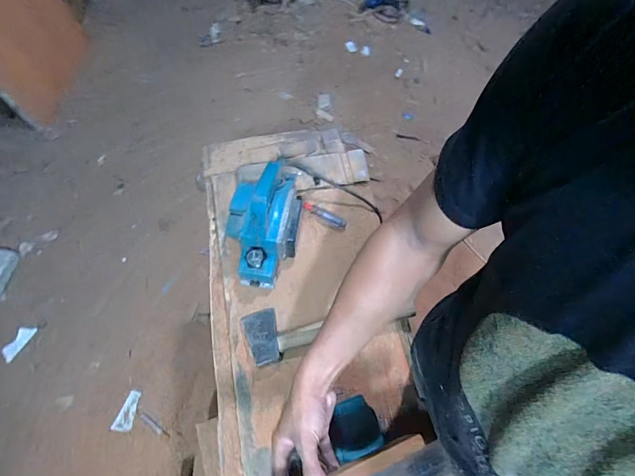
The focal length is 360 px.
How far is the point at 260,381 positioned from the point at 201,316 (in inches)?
38.86

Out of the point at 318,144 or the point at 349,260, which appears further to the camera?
the point at 318,144

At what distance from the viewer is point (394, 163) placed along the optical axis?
6.103ft

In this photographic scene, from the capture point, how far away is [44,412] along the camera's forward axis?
4.795 feet

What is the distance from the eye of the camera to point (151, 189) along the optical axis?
1.918m

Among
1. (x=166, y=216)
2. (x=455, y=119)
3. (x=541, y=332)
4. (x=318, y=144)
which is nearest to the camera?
(x=541, y=332)

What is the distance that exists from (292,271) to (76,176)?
5.732 ft

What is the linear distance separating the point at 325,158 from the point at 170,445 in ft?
4.208

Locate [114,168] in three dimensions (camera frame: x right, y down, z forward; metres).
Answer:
(-1.127, -0.391, 2.029)

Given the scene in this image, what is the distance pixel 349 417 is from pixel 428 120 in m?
1.876

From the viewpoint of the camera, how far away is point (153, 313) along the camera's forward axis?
1.749 meters

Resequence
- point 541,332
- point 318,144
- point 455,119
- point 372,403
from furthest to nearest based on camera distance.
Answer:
point 455,119
point 318,144
point 372,403
point 541,332

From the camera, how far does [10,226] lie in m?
1.806

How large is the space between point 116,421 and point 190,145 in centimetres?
135.0

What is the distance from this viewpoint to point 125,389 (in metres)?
1.466

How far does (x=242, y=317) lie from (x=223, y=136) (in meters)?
1.492

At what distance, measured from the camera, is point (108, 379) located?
1472 millimetres

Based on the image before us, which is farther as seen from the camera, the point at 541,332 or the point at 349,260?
the point at 349,260

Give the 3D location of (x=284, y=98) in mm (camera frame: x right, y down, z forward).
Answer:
(-193, -817, 2117)

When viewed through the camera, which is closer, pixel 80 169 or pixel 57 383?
pixel 57 383

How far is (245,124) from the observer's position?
1.984 metres

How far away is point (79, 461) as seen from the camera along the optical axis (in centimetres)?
140.5

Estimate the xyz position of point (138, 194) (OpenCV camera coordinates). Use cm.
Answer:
(-93.9, -22.8, 191.2)
